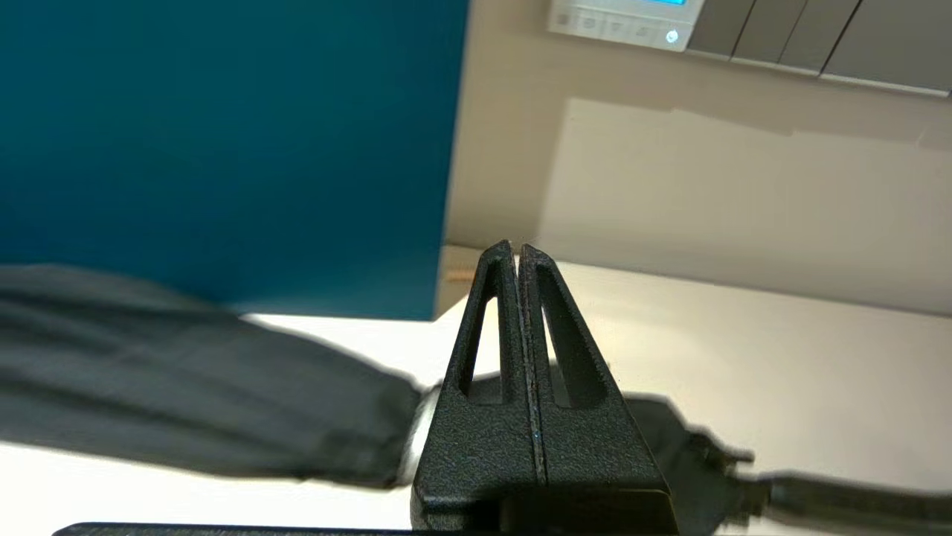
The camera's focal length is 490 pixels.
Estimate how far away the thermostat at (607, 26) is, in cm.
29.2
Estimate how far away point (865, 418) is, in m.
0.32
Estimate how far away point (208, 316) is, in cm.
26.5
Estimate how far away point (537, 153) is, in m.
0.37
